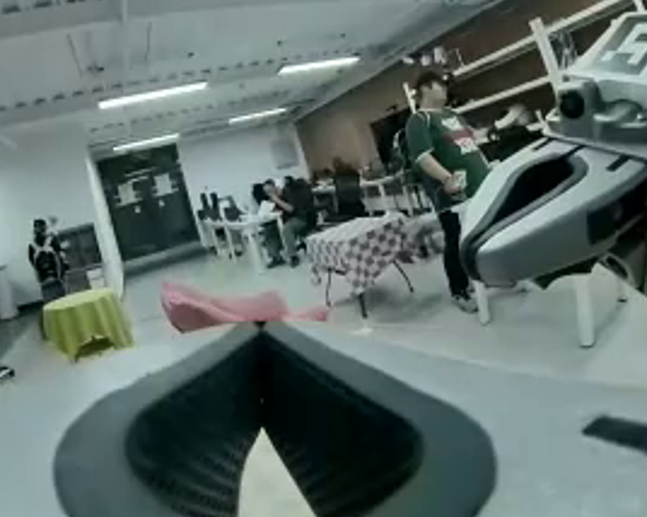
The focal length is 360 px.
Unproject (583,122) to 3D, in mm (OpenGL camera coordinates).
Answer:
(166, 73, -201)

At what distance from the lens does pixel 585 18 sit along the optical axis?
2.666 metres

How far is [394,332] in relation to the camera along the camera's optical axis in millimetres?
2739

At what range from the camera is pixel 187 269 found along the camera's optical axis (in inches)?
211.16

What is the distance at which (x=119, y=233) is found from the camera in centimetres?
477.2

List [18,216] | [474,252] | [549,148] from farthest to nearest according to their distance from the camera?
[18,216], [549,148], [474,252]

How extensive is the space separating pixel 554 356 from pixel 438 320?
0.895 m

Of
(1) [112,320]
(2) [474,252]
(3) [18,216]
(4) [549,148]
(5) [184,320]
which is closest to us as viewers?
(2) [474,252]

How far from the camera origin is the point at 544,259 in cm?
17.7

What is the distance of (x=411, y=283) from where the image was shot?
352.3cm

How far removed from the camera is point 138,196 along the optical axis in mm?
4806

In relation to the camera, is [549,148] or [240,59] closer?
[549,148]

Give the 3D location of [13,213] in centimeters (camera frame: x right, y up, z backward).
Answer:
(-413.1, 34.3, -387.4)

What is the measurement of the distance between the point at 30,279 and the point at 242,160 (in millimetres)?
3530

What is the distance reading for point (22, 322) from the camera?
13.153 ft

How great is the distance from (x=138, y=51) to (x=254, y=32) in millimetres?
1303

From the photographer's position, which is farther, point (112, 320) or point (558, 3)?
point (558, 3)

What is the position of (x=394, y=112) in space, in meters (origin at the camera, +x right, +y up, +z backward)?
(1.068, 2.010, -4.920)

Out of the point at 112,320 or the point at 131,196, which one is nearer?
the point at 112,320

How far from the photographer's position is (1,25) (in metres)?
1.533

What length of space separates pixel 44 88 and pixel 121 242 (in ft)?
8.077

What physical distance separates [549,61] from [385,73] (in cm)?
246.1

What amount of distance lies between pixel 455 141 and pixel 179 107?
12.143 feet
